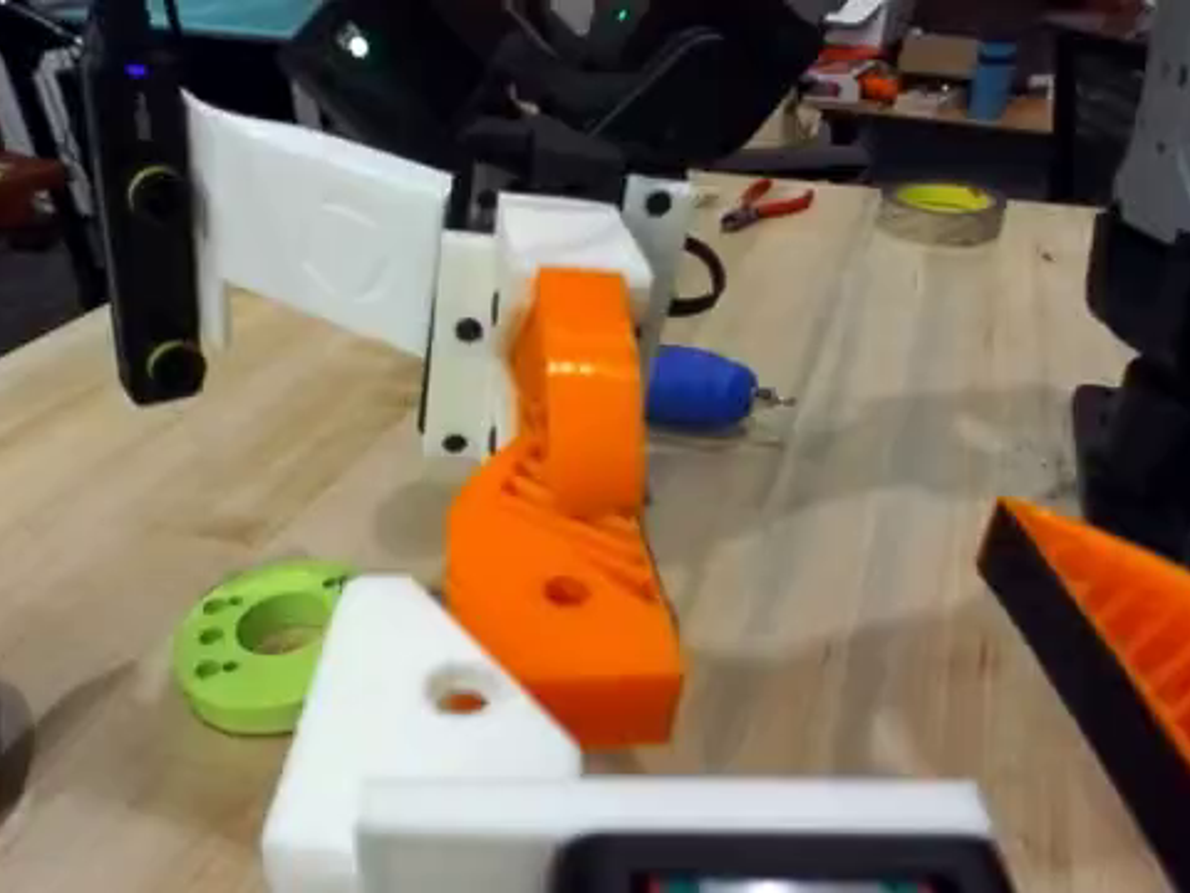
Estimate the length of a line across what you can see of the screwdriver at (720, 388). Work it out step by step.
Actual span ≈ 4.1 cm
Edges: (714, 429), (726, 358)
Span in pixels = √((726 − 714)² + (429 − 358)²) = 72 px
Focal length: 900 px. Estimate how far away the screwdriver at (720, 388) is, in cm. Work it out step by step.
Distance = focal length × actual span / span in pixels = 900 × 4.1 / 72 = 51.2 cm
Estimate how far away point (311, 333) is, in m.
0.660
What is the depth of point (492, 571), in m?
0.162
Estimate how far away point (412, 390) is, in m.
0.585
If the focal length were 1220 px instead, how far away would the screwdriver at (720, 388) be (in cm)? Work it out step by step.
Distance = focal length × actual span / span in pixels = 1220 × 4.1 / 72 = 69.5 cm
